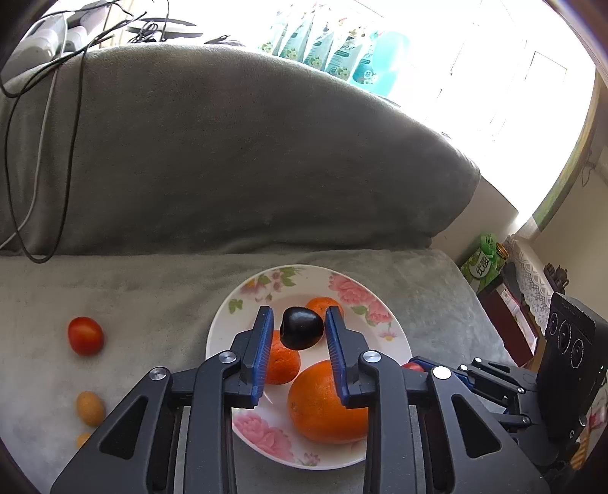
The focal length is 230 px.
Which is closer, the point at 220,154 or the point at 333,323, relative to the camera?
the point at 333,323

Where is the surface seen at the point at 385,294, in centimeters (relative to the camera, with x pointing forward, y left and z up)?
(28.0, -11.1, -5.3)

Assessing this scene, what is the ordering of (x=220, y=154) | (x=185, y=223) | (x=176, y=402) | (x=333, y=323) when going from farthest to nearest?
(x=185, y=223) > (x=220, y=154) > (x=333, y=323) > (x=176, y=402)

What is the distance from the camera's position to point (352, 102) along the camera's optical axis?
7.04 inches

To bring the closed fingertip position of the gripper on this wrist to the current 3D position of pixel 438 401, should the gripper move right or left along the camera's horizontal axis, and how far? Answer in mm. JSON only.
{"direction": "right", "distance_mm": 43}

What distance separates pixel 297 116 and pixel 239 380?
19.3 centimetres

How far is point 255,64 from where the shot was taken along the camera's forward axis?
13.0 centimetres

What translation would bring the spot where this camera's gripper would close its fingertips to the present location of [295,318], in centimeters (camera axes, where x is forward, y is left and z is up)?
(-2.0, 0.2, 0.3)

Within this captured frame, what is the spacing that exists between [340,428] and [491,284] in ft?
2.555

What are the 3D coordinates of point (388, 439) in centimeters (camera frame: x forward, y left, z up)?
(4.2, -2.3, -4.8)

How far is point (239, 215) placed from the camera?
0.239 meters

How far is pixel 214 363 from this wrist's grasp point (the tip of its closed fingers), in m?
0.065

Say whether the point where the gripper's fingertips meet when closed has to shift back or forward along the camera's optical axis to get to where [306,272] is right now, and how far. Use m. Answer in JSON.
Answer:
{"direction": "forward", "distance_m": 0.090}

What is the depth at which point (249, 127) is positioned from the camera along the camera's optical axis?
169 millimetres

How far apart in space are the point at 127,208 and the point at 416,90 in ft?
4.590

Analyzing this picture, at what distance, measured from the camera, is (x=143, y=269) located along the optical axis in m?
0.188

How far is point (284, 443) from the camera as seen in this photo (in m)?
0.116

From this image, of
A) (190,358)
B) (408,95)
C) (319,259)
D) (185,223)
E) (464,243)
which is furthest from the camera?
(408,95)

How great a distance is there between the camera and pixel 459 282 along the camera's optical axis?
365mm

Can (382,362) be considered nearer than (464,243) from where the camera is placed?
Yes

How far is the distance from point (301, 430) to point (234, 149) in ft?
0.716

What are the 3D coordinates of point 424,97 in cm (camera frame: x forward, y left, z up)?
(97.4, -71.6, 88.7)

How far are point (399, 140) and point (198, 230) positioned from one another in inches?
9.69

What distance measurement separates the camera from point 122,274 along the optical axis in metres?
0.173

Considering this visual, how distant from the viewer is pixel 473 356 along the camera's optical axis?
0.247m

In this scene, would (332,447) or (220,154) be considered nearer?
(332,447)

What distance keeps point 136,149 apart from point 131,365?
0.563ft
